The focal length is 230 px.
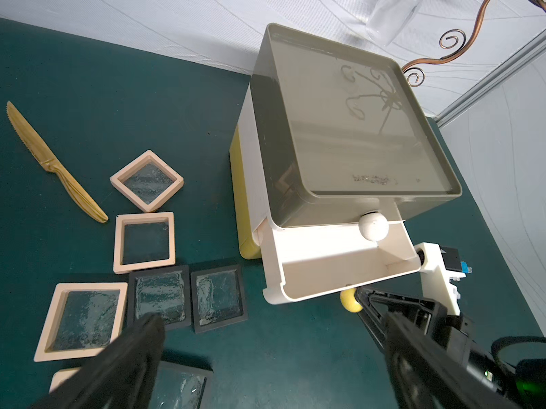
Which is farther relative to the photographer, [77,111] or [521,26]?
[521,26]

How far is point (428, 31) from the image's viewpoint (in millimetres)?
499

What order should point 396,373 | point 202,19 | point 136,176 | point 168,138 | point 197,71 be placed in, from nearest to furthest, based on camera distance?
point 396,373
point 136,176
point 168,138
point 202,19
point 197,71

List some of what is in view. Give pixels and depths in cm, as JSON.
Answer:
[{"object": "small yellow ball knob", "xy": [349, 302], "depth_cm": 26.7}, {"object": "white ball knob", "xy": [373, 227], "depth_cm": 22.2}]

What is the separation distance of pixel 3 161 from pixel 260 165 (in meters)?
0.336

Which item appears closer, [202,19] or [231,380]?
[231,380]

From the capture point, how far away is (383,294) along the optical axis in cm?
26.0

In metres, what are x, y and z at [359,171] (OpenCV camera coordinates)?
(0.080, -0.028, 0.210)

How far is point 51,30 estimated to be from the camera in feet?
1.310

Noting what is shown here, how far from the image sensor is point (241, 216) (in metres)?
0.347

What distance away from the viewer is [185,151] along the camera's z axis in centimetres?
38.9

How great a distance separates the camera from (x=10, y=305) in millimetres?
248

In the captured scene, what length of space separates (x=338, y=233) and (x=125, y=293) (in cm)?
27.5

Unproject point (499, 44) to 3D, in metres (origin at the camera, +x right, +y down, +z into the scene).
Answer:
(0.570, -0.376, 0.563)

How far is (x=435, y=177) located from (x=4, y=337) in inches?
18.85

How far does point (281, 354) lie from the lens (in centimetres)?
31.7

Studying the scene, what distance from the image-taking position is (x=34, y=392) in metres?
0.231

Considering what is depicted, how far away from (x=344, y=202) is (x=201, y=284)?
21.7cm
